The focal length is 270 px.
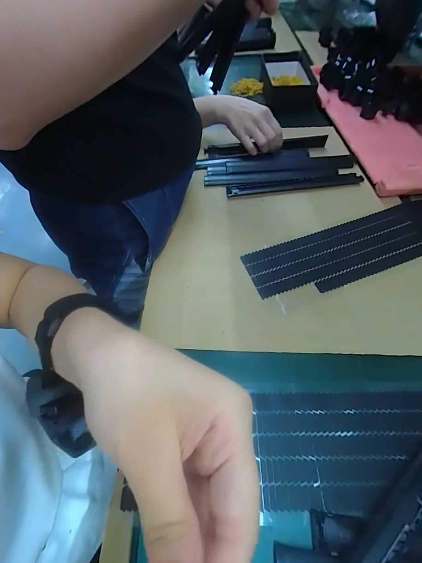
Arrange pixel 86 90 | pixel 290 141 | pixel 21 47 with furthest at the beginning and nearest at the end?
pixel 290 141, pixel 86 90, pixel 21 47

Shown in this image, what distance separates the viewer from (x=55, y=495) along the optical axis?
0.23 m

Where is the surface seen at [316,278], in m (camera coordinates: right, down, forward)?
(0.143, -0.004, 0.373)

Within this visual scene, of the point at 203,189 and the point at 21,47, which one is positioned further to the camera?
the point at 203,189

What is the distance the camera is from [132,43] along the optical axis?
0.18 metres

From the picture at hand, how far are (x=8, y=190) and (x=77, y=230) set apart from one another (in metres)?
0.20

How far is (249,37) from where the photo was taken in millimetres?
871

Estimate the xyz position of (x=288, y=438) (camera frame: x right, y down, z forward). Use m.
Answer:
(0.076, 0.154, 0.269)

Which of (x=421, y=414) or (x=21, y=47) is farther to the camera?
(x=421, y=414)

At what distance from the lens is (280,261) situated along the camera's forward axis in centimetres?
39.1

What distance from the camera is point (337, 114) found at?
2.001ft

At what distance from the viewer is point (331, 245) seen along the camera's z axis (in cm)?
40.4

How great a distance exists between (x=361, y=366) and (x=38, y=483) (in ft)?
1.06

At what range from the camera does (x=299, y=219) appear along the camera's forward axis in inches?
16.94

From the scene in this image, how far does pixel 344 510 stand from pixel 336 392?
98mm

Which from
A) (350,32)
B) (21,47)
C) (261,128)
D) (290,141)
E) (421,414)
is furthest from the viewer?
(350,32)

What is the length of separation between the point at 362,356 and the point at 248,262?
18.3 centimetres

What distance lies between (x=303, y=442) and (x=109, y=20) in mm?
360

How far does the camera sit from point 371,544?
0.21 meters

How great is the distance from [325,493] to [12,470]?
253mm

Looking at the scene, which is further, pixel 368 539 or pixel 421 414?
pixel 421 414

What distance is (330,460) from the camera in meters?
0.26

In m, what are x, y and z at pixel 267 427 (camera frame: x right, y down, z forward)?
(0.056, 0.146, 0.274)
